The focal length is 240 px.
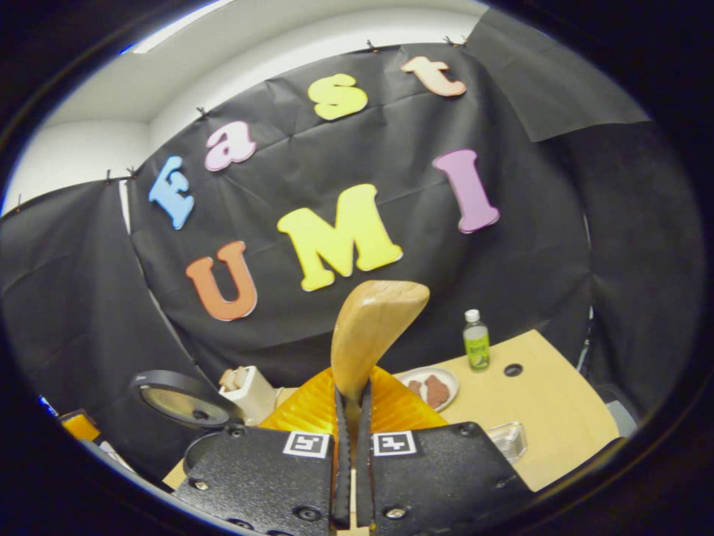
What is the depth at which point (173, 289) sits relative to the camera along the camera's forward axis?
2.433 feet

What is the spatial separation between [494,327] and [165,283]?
1.293 meters

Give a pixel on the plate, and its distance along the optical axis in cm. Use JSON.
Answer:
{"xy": [430, 386], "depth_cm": 56.5}

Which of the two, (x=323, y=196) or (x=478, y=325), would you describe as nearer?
(x=478, y=325)

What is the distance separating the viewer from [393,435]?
0.063m

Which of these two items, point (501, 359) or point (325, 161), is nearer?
point (501, 359)

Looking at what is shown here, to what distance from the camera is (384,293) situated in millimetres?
92

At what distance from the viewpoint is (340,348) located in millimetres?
99

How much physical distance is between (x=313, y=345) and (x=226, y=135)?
40.01 inches

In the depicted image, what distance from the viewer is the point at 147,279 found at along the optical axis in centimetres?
68.4

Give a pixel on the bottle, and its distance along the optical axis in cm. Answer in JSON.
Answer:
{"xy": [477, 342], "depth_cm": 51.5}

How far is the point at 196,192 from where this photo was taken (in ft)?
2.418

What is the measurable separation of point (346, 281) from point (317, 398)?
698 millimetres

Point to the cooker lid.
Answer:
(184, 401)

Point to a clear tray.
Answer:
(507, 440)

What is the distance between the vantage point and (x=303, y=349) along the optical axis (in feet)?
2.691

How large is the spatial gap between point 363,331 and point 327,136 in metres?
0.840

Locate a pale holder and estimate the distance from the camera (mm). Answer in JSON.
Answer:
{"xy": [250, 391], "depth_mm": 567}

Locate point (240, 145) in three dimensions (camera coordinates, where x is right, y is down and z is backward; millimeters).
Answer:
(-444, -542, -727)

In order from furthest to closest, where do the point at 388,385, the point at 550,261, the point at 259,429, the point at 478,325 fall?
the point at 550,261
the point at 478,325
the point at 388,385
the point at 259,429

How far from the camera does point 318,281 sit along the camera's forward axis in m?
0.800

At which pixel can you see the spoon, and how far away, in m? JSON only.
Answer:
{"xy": [372, 327], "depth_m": 0.092}

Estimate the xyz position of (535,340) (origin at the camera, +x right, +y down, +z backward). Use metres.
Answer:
(0.556, 0.249, -0.552)
